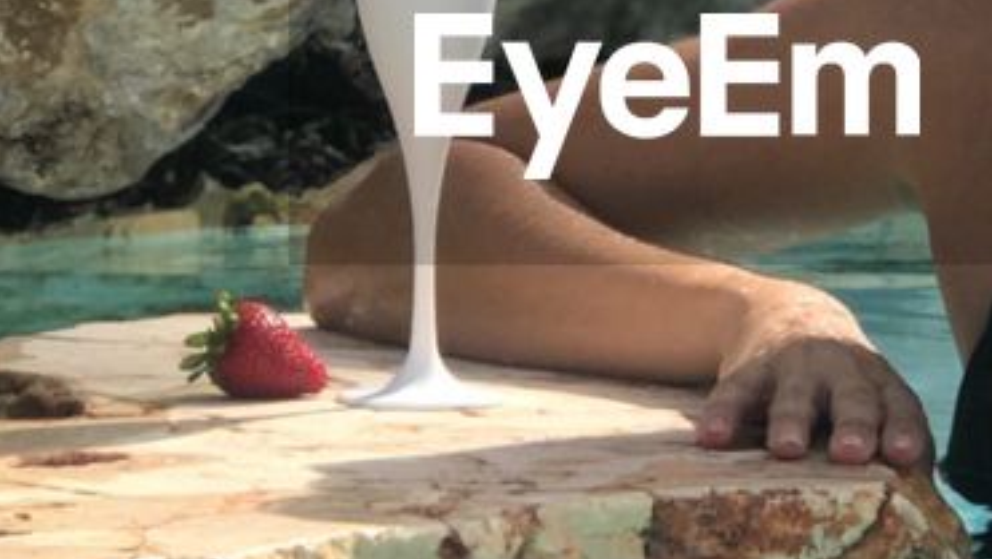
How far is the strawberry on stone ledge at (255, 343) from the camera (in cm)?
354.9
